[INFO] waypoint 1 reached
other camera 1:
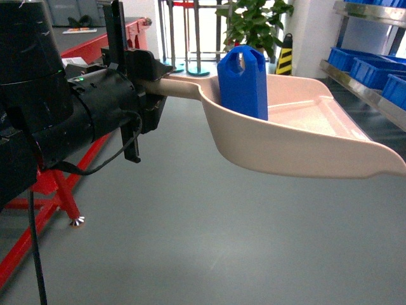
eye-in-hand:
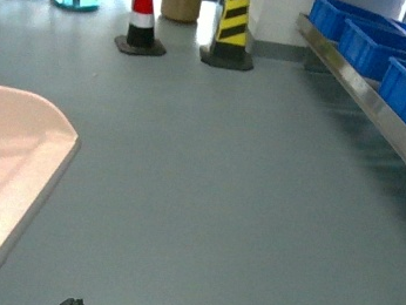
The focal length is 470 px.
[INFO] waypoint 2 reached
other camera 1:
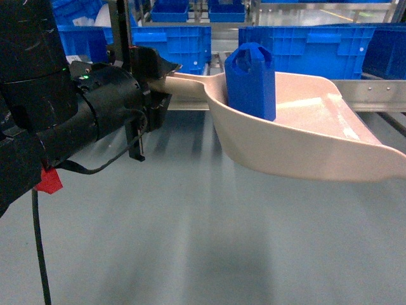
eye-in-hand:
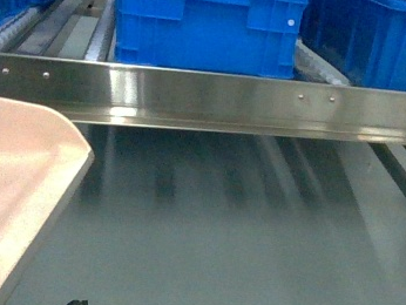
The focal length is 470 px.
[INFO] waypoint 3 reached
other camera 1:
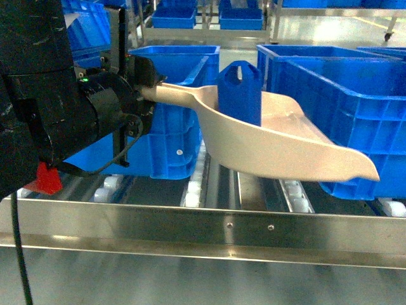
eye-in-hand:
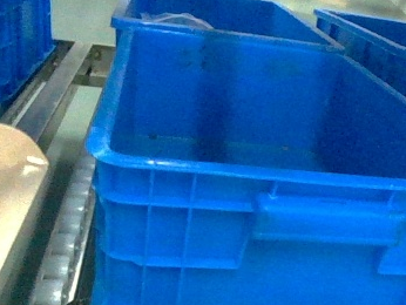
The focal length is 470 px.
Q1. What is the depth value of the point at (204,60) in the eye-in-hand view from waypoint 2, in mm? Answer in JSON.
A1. {"estimate_mm": 873}

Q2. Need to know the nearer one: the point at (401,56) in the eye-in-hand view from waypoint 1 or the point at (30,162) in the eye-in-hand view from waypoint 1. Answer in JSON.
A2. {"estimate": "point at (30,162) in the eye-in-hand view from waypoint 1"}

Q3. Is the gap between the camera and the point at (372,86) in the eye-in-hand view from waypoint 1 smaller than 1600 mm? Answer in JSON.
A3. {"estimate": false}

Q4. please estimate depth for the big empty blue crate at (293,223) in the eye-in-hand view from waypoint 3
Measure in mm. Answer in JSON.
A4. {"estimate_mm": 311}

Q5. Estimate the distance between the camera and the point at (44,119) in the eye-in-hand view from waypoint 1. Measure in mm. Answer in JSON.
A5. {"estimate_mm": 308}

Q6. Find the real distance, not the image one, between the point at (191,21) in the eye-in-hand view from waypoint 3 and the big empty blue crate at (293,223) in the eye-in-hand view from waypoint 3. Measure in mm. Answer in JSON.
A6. {"estimate_mm": 705}

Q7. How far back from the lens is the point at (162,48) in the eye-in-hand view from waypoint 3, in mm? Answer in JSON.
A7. {"estimate_mm": 698}

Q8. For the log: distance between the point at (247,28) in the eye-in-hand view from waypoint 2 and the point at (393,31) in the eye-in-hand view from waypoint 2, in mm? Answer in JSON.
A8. {"estimate_mm": 270}

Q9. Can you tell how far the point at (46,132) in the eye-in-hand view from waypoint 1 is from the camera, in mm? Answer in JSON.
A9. {"estimate_mm": 309}

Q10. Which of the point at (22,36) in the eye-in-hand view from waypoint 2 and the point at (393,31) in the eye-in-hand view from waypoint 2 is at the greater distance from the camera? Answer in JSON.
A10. {"estimate": "point at (22,36) in the eye-in-hand view from waypoint 2"}

